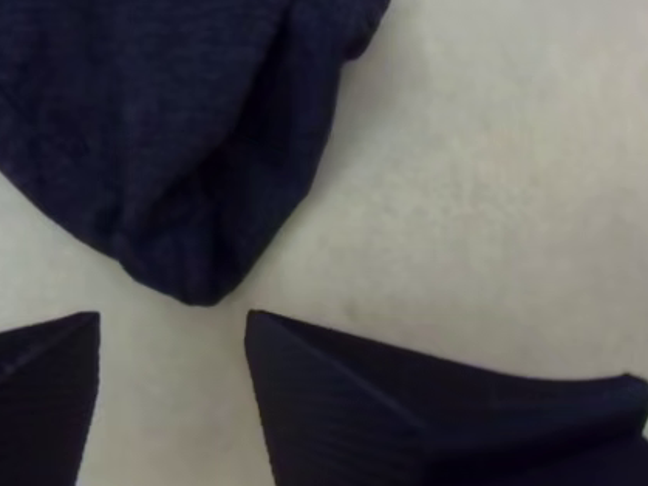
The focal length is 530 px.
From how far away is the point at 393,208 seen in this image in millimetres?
155

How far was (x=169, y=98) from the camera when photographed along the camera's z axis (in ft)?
0.386

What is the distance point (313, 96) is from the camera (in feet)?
0.428

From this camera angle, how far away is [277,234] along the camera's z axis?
14.7 centimetres

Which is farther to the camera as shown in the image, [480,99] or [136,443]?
[480,99]

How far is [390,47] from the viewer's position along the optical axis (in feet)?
0.517

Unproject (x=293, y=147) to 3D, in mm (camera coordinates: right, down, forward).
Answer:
(-8, -24, 134)

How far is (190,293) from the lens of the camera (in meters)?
0.133

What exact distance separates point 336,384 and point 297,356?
0.015 metres

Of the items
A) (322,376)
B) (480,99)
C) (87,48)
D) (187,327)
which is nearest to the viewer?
(322,376)

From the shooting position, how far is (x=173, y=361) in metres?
0.140

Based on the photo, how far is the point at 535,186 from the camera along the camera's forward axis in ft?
0.551

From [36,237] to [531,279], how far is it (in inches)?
6.01

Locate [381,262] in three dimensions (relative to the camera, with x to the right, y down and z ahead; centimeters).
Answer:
(1.7, 0.6, 15.4)

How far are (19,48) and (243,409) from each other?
117mm

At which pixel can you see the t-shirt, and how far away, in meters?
(164, 64), 0.119 meters

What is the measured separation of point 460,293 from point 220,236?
0.075 metres

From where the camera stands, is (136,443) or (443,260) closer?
(136,443)
